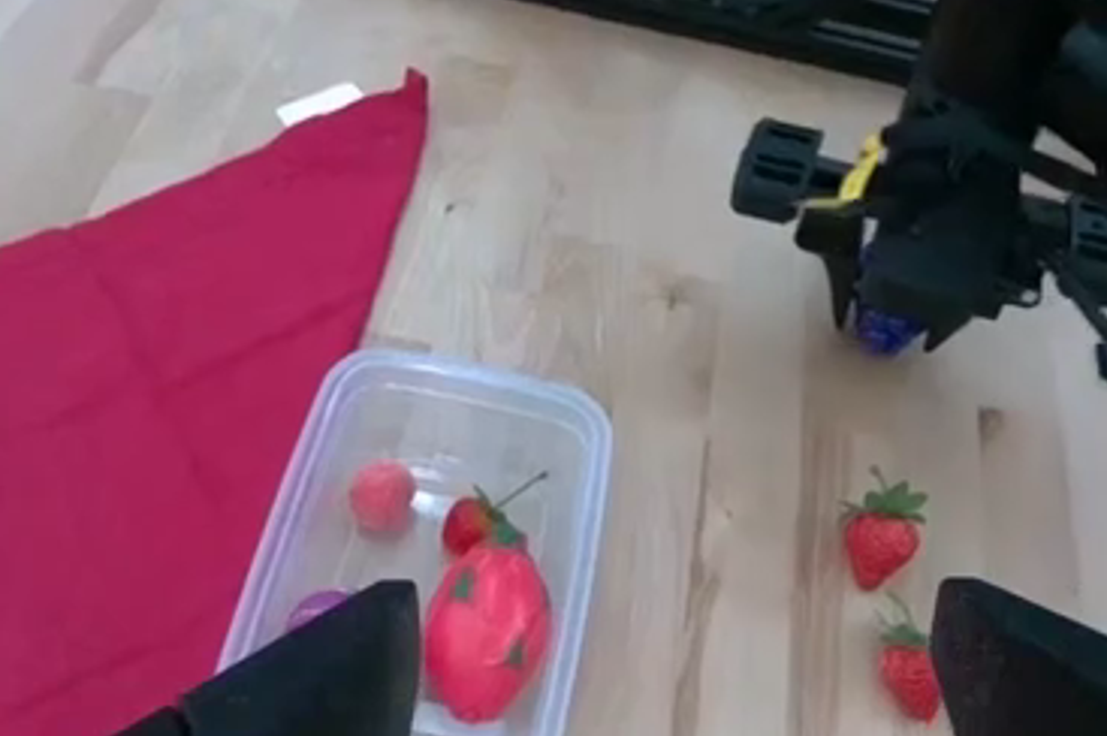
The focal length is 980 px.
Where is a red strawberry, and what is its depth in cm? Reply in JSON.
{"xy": [879, 529], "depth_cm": 43.3}
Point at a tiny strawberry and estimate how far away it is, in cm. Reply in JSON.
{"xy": [478, 523], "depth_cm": 40.0}
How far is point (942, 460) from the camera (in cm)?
49.2
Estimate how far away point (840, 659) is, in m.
0.427
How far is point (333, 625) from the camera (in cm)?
9.2
